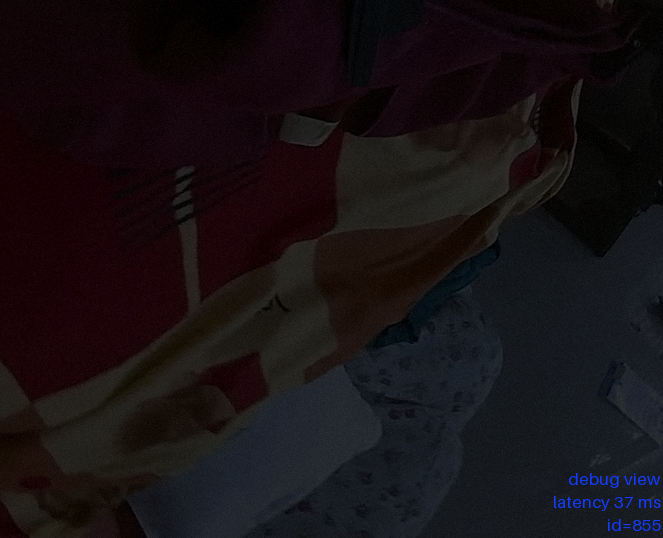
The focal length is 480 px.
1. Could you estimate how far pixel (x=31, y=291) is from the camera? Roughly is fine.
around 0.20 metres
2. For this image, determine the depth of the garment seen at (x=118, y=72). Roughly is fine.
around 0.14 metres
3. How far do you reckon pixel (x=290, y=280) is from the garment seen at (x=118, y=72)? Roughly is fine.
around 0.27 metres
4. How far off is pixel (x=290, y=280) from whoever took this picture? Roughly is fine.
around 0.39 metres
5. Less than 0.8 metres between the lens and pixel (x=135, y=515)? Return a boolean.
true
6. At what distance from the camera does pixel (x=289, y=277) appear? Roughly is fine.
around 0.39 metres
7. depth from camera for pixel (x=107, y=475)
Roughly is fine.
around 0.32 metres
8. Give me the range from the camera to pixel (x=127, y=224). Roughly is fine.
around 0.21 metres
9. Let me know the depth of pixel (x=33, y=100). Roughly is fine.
around 0.13 metres
